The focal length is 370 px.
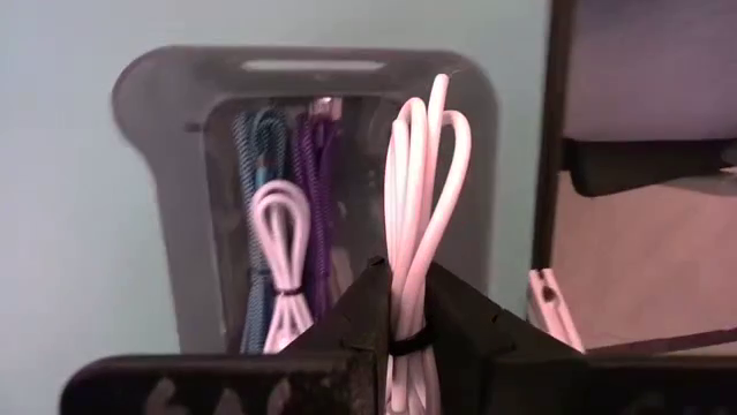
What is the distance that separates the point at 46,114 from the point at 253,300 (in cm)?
13.9

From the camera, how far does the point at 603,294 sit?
129.2cm

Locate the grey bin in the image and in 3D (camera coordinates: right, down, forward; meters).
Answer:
(162, 208), at (-0.113, 0.000, 0.205)

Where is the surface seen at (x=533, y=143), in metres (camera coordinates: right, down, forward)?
(0.105, -0.041, 0.236)

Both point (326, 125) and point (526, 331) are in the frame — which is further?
point (326, 125)

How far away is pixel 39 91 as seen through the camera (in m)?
0.182

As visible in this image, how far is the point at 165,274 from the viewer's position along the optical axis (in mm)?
213

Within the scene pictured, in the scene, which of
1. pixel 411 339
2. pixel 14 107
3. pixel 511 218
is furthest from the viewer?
pixel 511 218

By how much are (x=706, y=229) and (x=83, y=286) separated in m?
1.782

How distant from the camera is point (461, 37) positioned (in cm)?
21.4

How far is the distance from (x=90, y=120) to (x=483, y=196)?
223 millimetres

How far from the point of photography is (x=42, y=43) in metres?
0.178

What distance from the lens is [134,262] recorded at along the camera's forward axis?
20.8cm

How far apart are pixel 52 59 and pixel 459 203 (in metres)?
0.228

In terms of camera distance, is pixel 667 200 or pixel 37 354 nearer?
pixel 37 354

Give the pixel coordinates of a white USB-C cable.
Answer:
[418, 197]

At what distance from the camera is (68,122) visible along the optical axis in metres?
0.188

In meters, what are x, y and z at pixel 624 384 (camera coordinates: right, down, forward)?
(0.025, 0.017, 0.035)

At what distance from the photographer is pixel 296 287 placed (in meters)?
0.203
